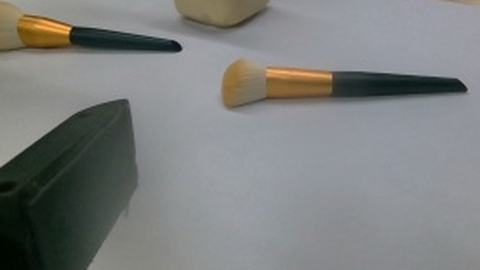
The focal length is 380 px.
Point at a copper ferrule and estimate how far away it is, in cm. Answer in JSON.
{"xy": [289, 82], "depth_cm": 26.3}
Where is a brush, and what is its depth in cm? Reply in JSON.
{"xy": [2, 30], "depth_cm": 33.1}
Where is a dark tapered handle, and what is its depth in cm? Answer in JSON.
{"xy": [87, 37], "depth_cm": 33.7}
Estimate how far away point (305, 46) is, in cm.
33.8
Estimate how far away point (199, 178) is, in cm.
21.1
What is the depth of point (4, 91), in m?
0.29
